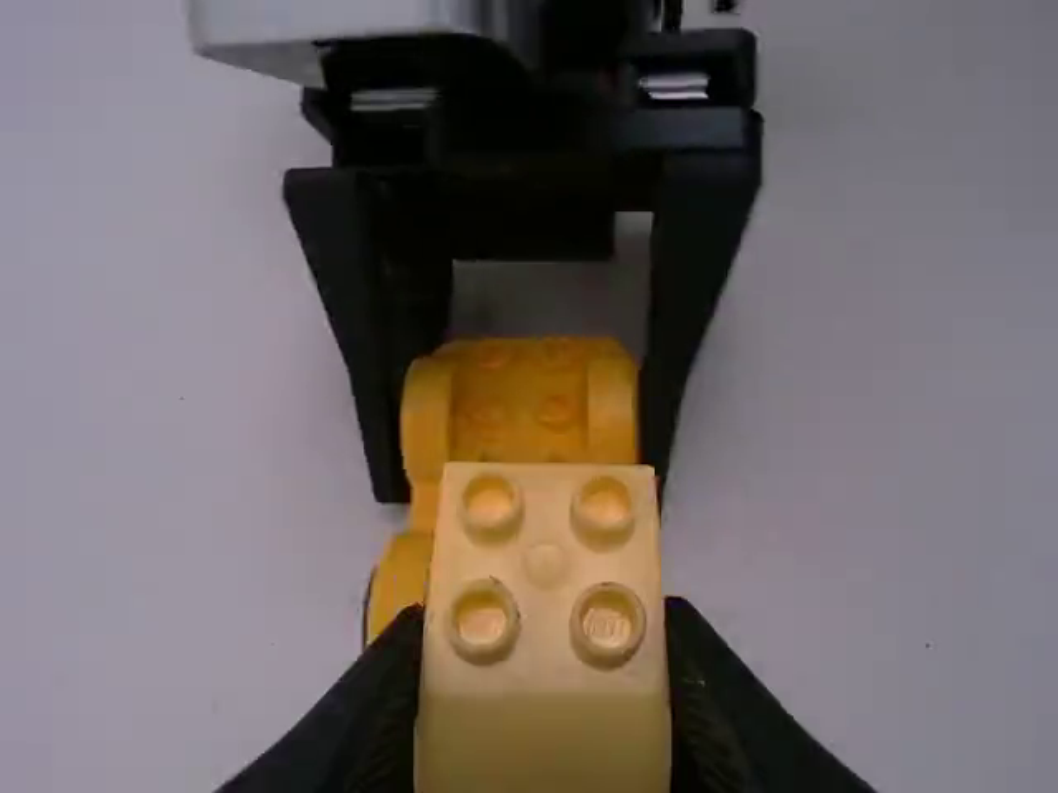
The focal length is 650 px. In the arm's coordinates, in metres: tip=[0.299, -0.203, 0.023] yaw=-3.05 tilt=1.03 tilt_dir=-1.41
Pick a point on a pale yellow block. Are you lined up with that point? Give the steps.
Pale yellow block: at (544, 712)
Where the gripper would land if lowered vertically: (546, 636)
Error right in the picture ≈ 0.001 m
Error up in the picture ≈ -0.011 m
Picture right, in the arm's axes = (cos(yaw), sin(yaw)) = (cos(-3.05), sin(-3.05)) = (-0.996, -0.091)
Picture up, in the arm's axes = (-sin(yaw), cos(yaw)) = (0.091, -0.996)
Move = error right × picture right + error up × picture up = 0.001 × (-0.996, -0.091) + (-0.011) × (0.091, -0.996) = (-0.002, 0.011) m
New position = tip + move = (0.299, -0.203) + (-0.002, 0.011) = (0.297, -0.192) m
Distance to move = √((-0.002)² + 0.011²) = 0.011 m
Lined up (within 0.02 m)? 0.011 < 0.02, so yes
